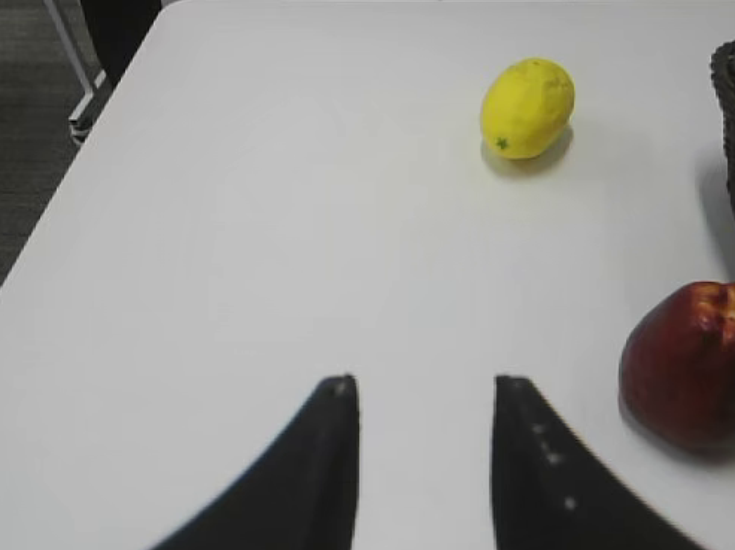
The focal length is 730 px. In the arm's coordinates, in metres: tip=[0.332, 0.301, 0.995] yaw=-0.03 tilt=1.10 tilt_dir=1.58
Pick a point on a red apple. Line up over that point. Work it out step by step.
Red apple: pixel (705, 364)
Going straight down, the gripper lands: below the picture
Gap right in the picture ≈ 0.112 m
Gap up in the picture ≈ 0.116 m
Picture right, in the arm's axes = (cos(yaw), sin(yaw)) = (cos(-0.03), sin(-0.03)) = (1.000, -0.030)
Picture up, in the arm's axes = (-sin(yaw), cos(yaw)) = (0.030, 1.000)
Move = gap right * picture right + gap up * picture up = 0.112 * (1.000, -0.030) + 0.116 * (0.030, 1.000) = (0.115, 0.113) m
New position = tip + move = (0.332, 0.301) + (0.115, 0.113) = (0.447, 0.414) m
Distance to move = sqrt(0.115^2 + 0.113^2) = 0.161 m
Lined up already (within 0.02 m)? 0.161 >= 0.02, so no
